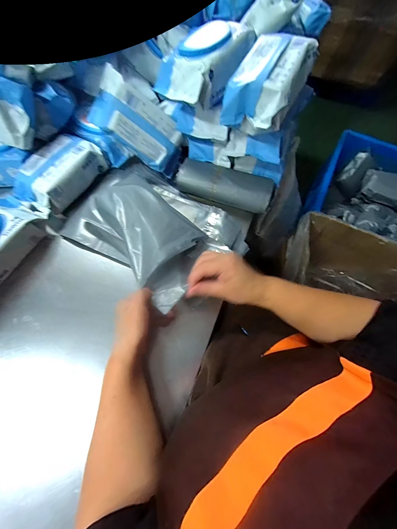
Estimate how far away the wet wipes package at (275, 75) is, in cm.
38.3
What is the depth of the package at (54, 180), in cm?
47.7
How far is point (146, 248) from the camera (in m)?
0.381
